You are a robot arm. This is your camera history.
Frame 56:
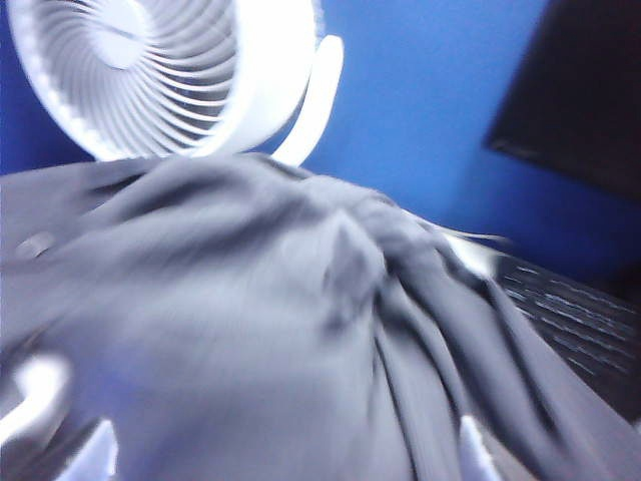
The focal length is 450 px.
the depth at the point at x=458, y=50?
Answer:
0.482 meters.
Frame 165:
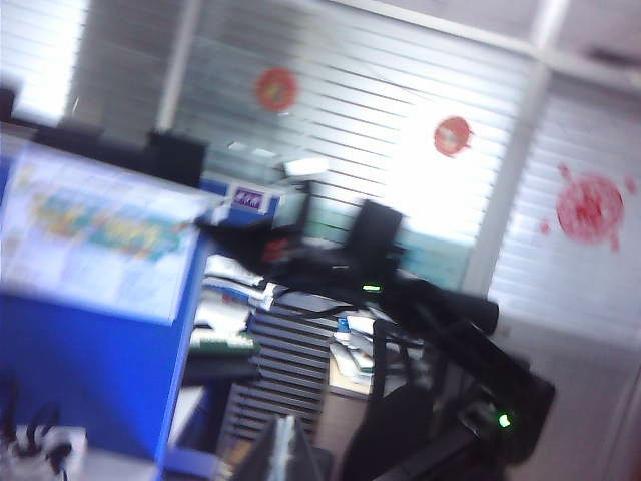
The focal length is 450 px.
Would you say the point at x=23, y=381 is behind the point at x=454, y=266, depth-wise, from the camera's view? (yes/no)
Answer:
No.
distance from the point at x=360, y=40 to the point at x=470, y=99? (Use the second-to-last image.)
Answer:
0.137 meters.
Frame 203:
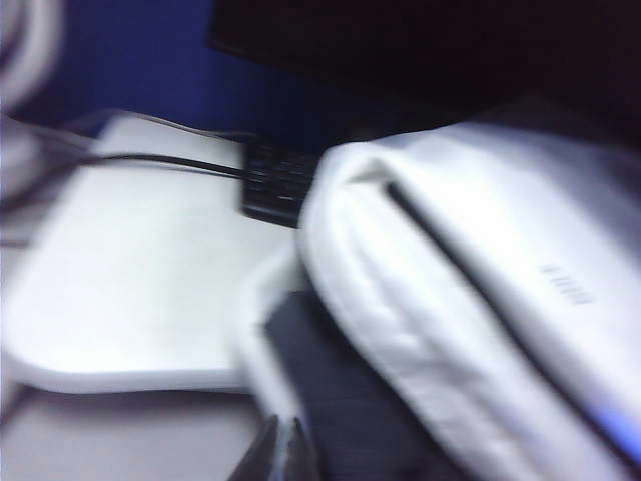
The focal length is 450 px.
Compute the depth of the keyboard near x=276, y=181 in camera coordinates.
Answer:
0.541 meters.
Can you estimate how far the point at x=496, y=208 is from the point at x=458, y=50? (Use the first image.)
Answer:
0.183 meters.
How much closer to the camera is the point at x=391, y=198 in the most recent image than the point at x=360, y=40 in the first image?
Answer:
0.248 meters.
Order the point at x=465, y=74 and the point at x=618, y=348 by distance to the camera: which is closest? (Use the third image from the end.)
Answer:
The point at x=618, y=348.
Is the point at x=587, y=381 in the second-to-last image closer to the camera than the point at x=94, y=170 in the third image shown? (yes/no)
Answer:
No.
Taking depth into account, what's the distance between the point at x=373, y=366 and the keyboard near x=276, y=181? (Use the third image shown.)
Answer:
0.337 meters.
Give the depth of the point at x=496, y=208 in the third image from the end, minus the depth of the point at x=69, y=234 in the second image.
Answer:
-0.139 meters.
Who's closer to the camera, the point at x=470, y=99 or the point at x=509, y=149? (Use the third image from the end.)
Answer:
The point at x=509, y=149.
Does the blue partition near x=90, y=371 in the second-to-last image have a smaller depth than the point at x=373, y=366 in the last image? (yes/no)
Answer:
No.
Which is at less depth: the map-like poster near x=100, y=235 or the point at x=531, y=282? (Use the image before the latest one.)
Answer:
The map-like poster near x=100, y=235.
